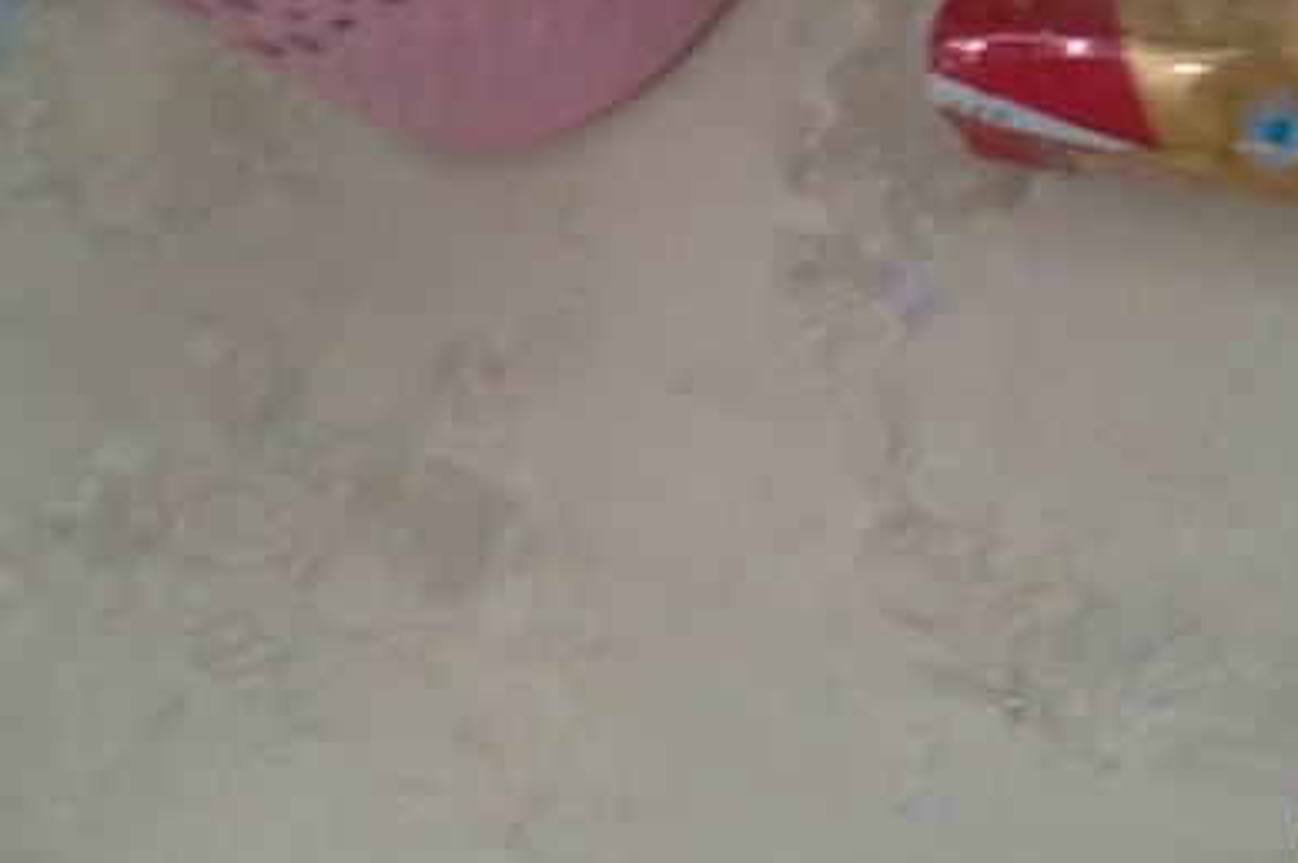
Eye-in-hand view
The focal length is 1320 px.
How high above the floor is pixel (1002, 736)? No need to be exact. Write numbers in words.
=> Zero millimetres
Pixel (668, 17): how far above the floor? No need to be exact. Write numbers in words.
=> Twenty-five millimetres
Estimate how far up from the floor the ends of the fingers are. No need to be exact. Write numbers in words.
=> Two hundred twenty-eight millimetres
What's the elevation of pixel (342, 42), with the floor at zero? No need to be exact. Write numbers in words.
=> Ninety-one millimetres
